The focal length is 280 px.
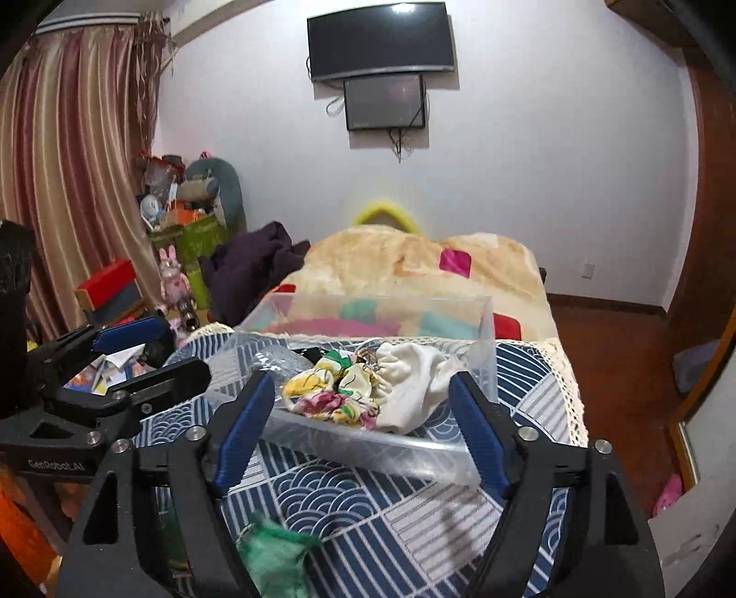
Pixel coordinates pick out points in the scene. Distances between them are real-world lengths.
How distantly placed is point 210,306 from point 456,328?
83.6 centimetres

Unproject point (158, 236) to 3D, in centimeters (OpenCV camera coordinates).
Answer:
(-121.9, -42.0, 137.7)

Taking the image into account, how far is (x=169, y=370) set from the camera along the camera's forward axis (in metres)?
0.10

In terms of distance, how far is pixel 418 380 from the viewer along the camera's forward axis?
0.708ft

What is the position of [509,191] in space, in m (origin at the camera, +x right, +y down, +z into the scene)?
(0.788, -0.598, 1.255)

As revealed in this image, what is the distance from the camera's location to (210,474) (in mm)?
60

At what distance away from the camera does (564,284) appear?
1.42 meters

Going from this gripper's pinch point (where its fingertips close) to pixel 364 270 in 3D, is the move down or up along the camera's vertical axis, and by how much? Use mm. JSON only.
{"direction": "up", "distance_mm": 130}

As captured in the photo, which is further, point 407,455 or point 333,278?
point 333,278

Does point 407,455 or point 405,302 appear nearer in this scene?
point 407,455

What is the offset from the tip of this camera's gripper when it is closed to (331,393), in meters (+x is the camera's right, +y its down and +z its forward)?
(-0.020, 0.024, 0.063)

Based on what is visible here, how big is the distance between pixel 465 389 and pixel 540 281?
0.74 meters

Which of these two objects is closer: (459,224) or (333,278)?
(333,278)

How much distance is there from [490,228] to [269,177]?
1.32 m

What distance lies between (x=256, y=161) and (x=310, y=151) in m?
0.37

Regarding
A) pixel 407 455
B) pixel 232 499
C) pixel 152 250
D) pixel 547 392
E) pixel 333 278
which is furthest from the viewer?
pixel 152 250

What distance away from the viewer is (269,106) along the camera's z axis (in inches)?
51.30

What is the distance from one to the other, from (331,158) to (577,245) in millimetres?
1502

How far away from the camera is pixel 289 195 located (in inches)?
62.66

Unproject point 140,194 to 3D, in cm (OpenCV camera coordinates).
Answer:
(-155.3, -79.0, 146.6)

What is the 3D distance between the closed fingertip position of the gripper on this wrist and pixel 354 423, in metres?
0.07

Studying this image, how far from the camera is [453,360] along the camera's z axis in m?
0.23

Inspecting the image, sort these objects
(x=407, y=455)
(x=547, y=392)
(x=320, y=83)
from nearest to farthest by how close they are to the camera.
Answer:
(x=407, y=455) → (x=547, y=392) → (x=320, y=83)

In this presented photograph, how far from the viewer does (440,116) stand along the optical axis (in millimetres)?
1151

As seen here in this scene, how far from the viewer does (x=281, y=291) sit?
726 millimetres

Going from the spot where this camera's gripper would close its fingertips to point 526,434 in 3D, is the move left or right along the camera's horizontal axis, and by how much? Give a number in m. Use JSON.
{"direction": "right", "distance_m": 0.051}

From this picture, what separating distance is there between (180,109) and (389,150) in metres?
1.57
